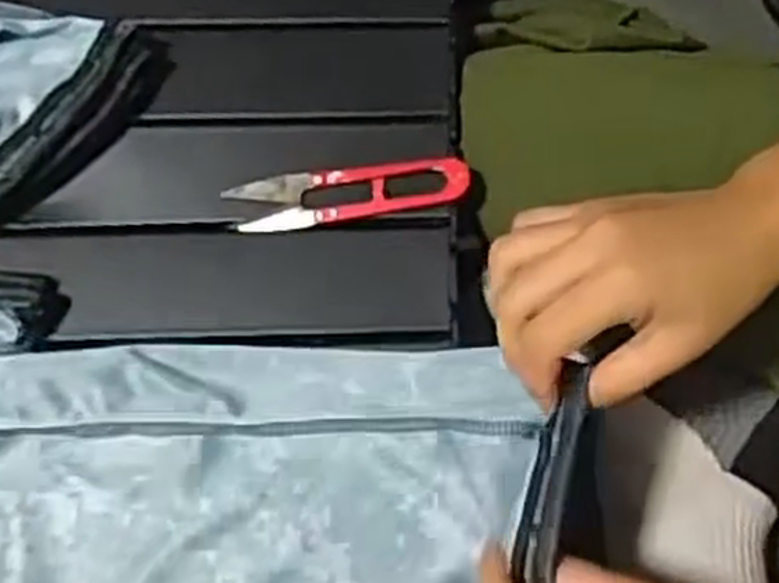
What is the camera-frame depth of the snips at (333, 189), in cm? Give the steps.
Edges: (225, 199), (472, 172)
Real size across the view ≈ 12.5 cm
Apparent size = sqrt((472 - 225)^2 + (199 - 172)^2) = 248 px
Focal length ≈ 1050 px
Distance = focal length * real size / apparent size = 1050 * 12.5 / 248 = 52.9 cm
